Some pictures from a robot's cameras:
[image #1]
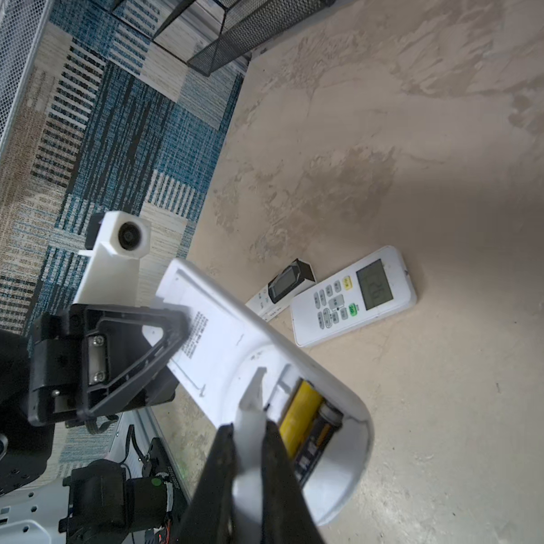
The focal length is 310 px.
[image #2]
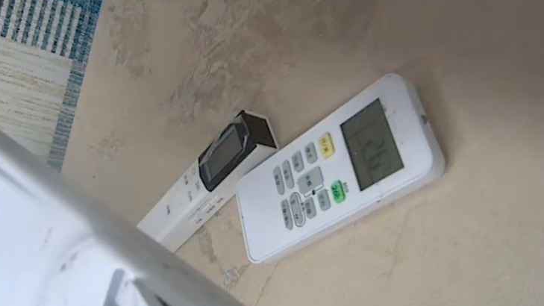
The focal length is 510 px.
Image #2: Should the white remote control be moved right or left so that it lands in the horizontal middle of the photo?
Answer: Left.
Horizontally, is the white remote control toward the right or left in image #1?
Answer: Right.
